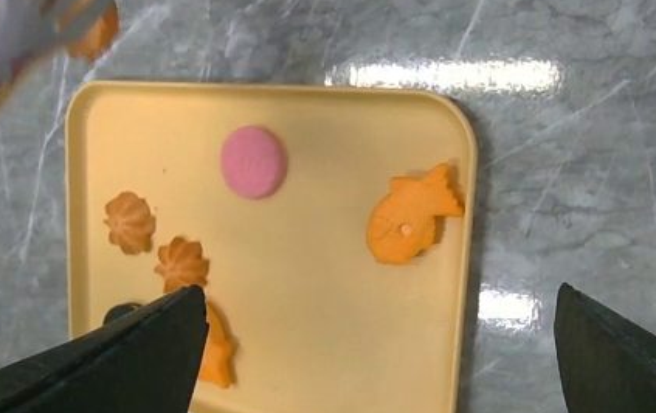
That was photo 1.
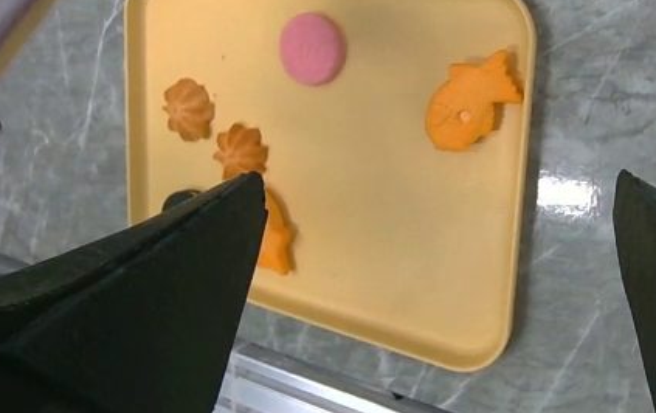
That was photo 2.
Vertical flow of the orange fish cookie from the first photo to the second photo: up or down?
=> up
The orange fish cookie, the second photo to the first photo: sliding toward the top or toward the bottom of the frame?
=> toward the bottom
